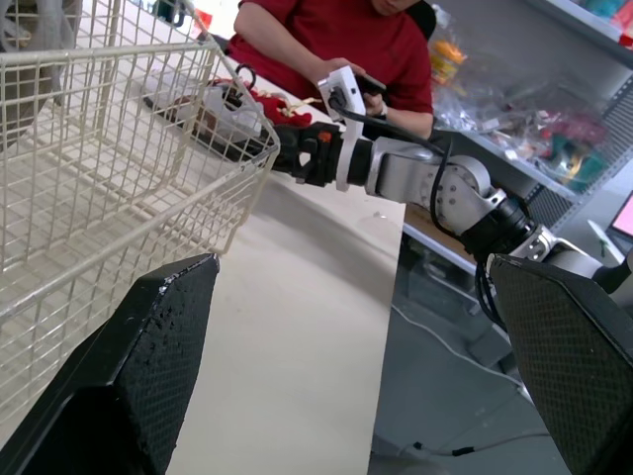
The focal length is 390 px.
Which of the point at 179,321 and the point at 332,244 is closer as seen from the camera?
the point at 179,321

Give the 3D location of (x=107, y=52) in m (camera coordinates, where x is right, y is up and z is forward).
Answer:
(-0.104, 0.089, 0.187)

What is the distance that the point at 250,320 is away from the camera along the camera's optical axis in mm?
272

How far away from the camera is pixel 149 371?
6.4cm

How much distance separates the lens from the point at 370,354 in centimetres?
30.5

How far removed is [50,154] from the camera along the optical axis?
280 millimetres

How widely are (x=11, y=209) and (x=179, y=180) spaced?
13.2 cm

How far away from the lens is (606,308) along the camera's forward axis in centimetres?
6.7

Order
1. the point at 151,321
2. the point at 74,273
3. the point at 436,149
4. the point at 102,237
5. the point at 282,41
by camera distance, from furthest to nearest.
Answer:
the point at 282,41 → the point at 436,149 → the point at 102,237 → the point at 74,273 → the point at 151,321

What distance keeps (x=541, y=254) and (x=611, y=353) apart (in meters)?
0.32

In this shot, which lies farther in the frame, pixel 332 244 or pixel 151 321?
pixel 332 244

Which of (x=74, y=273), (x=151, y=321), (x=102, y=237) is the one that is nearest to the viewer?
(x=151, y=321)

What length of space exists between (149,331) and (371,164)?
34.3 centimetres

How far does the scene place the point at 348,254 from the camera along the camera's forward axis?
39.3cm

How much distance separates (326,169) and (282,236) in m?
0.08

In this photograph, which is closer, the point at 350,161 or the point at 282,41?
the point at 350,161

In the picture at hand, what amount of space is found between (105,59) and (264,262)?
0.608ft

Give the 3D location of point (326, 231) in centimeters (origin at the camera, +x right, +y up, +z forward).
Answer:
(0.7, 0.5, 40.6)

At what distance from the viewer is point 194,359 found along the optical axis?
0.09 m

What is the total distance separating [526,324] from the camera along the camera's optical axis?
0.09 metres

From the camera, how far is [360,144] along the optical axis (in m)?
0.38

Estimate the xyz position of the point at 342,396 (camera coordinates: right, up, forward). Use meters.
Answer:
(0.015, -0.108, 0.260)

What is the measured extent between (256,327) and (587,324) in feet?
0.75
